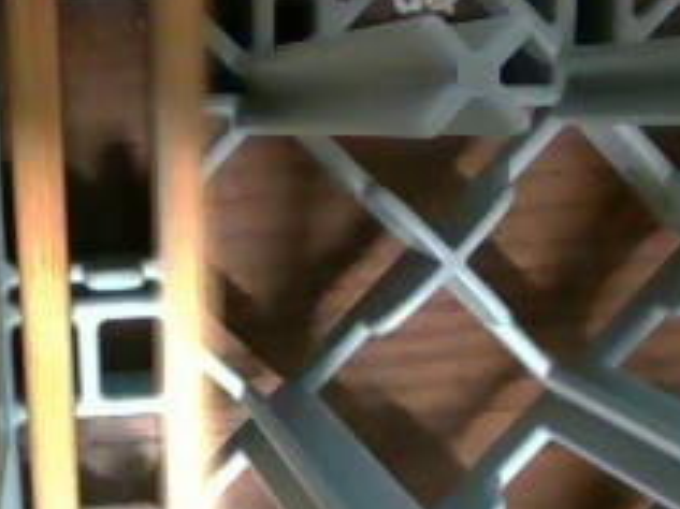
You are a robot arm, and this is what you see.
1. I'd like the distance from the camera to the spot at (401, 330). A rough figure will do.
Roughly 0.19 metres
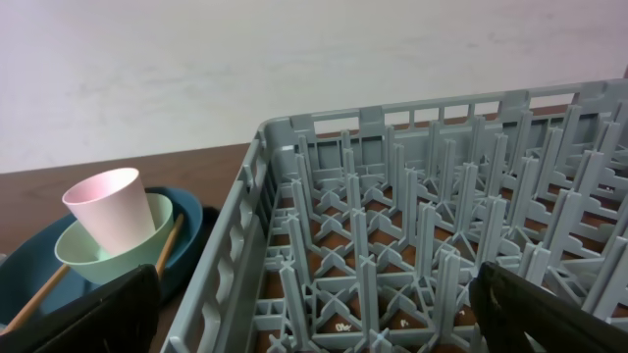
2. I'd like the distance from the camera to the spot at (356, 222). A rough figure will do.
Roughly 0.25 metres
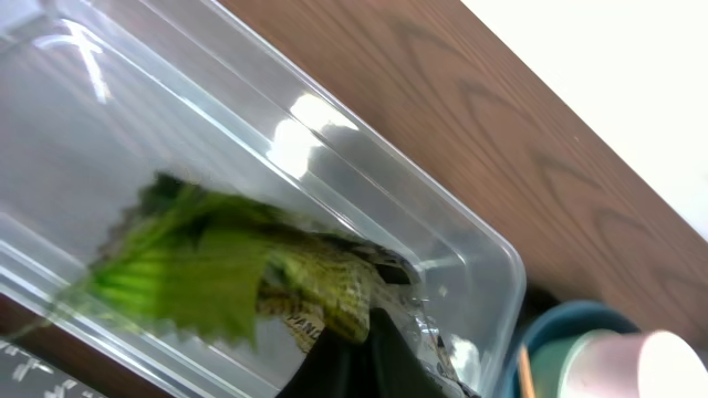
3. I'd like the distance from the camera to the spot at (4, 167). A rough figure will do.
Roughly 0.19 metres
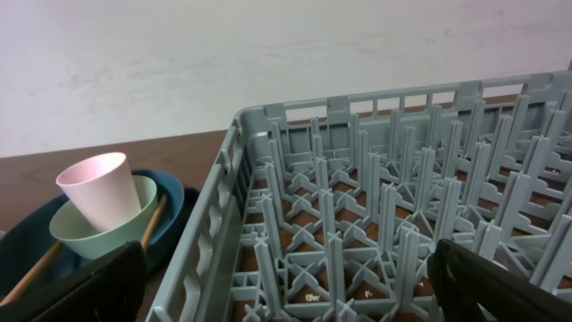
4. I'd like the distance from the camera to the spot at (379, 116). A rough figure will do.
Roughly 0.42 metres
